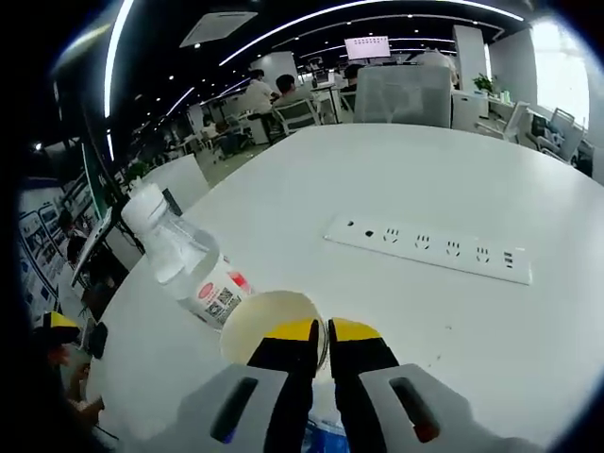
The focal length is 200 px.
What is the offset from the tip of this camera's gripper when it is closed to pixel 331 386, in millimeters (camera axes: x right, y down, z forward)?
(2, 85, 11)

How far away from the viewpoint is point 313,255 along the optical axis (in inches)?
10.43

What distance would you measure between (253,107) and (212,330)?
3.754 m

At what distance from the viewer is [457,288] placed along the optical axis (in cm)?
17.4

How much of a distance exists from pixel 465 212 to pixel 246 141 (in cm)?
455.4

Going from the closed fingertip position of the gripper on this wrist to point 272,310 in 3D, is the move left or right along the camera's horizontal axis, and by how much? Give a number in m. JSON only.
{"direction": "left", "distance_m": 0.043}

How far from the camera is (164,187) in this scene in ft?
4.626

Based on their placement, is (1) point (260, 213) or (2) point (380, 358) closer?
(2) point (380, 358)

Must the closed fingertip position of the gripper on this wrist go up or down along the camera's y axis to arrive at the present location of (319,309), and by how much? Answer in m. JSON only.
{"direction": "down", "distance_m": 0.030}

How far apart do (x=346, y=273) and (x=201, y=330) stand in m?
0.206

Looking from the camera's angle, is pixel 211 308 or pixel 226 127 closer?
pixel 211 308

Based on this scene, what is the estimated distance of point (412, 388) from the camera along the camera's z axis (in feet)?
0.148

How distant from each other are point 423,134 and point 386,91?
0.340 metres

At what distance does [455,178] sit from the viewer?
317 mm

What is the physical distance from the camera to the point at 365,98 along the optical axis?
29.84 inches

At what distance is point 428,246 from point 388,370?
0.677 feet

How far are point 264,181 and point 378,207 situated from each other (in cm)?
30.6

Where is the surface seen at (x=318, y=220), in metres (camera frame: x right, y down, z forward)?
(0.002, -0.015, 0.317)

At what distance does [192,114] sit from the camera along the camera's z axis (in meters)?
4.203

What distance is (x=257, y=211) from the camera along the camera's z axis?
38.4 cm

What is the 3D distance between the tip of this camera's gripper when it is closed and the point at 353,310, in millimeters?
76

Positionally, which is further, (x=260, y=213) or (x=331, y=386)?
(x=260, y=213)

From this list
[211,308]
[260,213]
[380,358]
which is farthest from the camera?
[260,213]

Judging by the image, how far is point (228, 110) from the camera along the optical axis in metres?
4.228

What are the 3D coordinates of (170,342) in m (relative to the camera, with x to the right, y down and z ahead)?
(-0.212, 0.162, 0.195)

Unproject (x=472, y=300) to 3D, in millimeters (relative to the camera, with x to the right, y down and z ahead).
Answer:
(167, 76, 157)

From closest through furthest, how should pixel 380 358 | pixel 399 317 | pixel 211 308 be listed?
1. pixel 380 358
2. pixel 211 308
3. pixel 399 317
